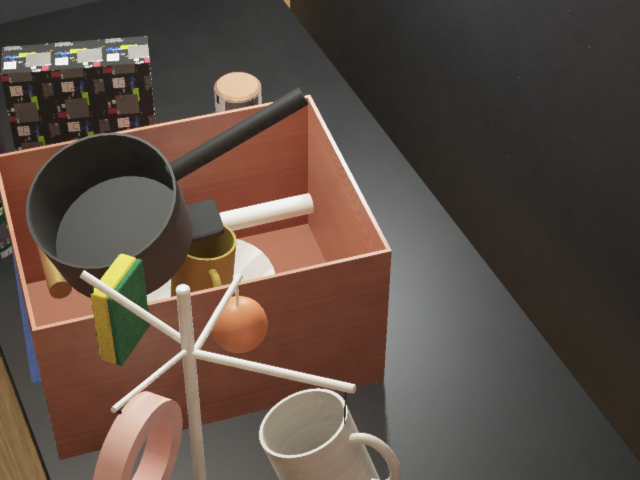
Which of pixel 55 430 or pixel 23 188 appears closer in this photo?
pixel 55 430

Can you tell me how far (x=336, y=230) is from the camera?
1.70m

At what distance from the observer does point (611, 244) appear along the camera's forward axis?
1622 millimetres

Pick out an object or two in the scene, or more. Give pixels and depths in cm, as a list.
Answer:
- mug [312, 429]: 127.9 cm
- sponge [117, 317]: 123.5 cm

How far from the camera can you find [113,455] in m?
1.09

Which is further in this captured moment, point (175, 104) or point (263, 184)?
point (175, 104)

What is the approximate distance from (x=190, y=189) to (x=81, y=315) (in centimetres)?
21.4

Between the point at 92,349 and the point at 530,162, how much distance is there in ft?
2.12

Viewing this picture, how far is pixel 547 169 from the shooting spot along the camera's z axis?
5.636 feet

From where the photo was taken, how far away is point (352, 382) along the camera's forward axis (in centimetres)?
162.6

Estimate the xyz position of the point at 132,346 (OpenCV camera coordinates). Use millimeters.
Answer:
(-180, 102, 1287)

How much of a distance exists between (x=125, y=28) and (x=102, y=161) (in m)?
0.69

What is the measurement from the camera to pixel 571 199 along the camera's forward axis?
168.2cm

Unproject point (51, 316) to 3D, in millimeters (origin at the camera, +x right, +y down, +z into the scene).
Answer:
(-344, 98, 1714)

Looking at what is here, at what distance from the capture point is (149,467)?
1.18 metres

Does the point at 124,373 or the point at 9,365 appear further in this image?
the point at 9,365

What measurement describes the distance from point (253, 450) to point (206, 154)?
1.163 feet

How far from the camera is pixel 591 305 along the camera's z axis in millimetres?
1712
